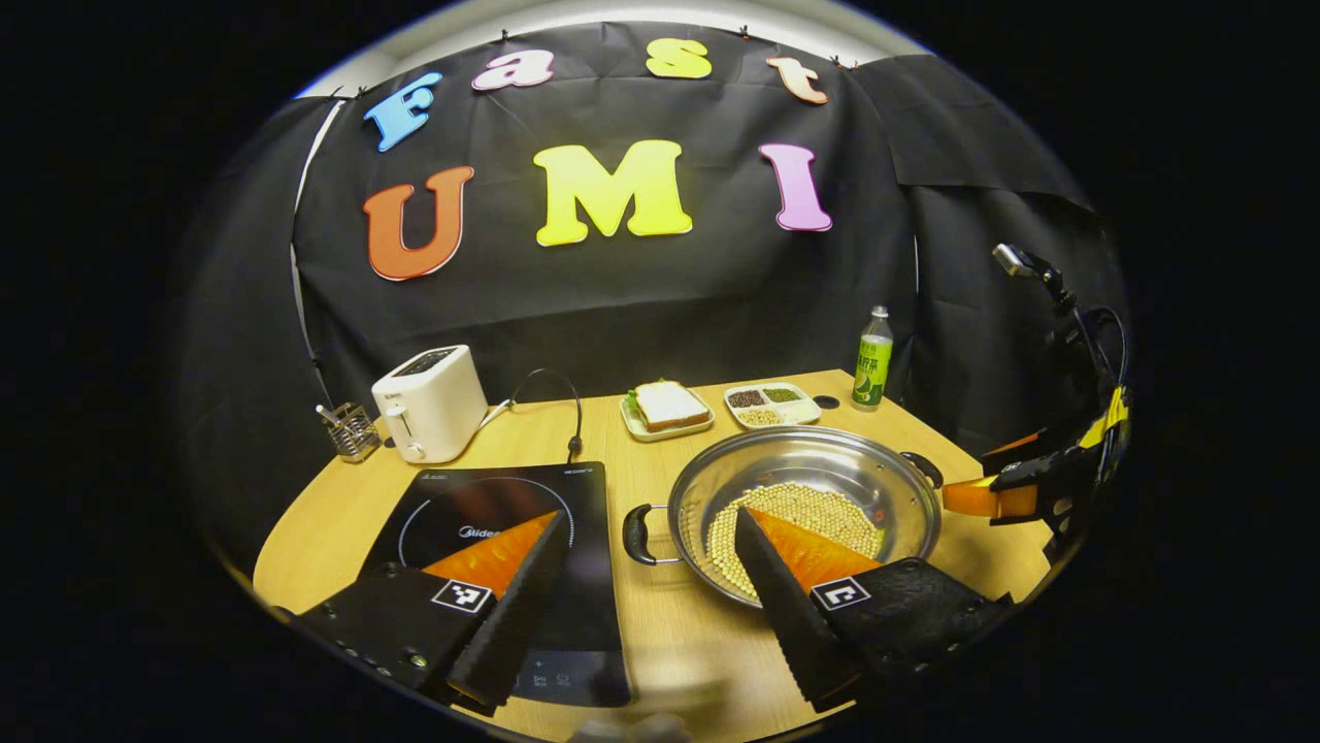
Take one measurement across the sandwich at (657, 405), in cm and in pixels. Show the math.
True size ≈ 10.4 cm
Edge pixels: (635, 410), (697, 398)
Apparent size = sqrt((697 - 635)^2 + (410 - 398)^2) = 63 px
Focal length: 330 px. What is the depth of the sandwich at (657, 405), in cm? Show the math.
Depth = focal length * true size / apparent size = 330 * 10.4 / 63 = 54.5 cm
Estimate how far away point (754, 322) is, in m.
0.744
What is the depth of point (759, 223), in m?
0.657
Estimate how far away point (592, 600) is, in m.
0.186
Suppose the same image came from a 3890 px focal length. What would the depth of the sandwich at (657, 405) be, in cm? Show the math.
Depth = focal length * true size / apparent size = 3890 * 10.4 / 63 = 642.2 cm
